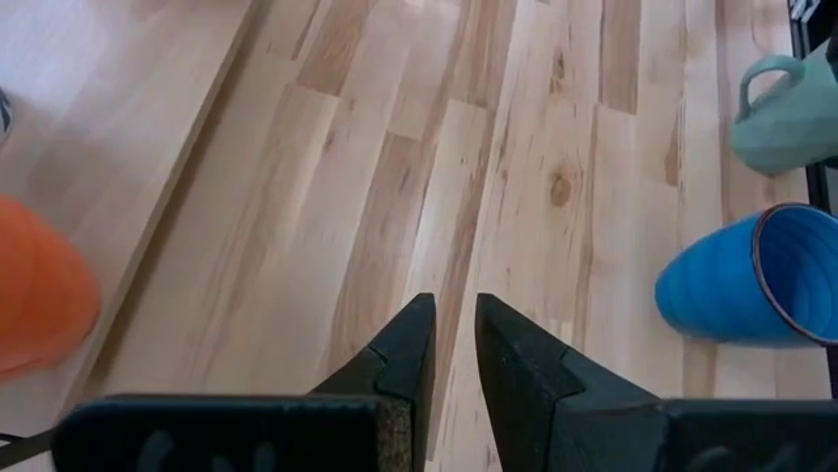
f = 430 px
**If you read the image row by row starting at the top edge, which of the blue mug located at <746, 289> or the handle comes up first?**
the handle

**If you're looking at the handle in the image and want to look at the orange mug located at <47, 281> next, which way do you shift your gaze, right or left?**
left

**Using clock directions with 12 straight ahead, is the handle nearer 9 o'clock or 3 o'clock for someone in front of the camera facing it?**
9 o'clock

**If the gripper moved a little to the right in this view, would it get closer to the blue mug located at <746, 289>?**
yes

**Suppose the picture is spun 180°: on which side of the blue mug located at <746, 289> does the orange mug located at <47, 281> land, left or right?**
right

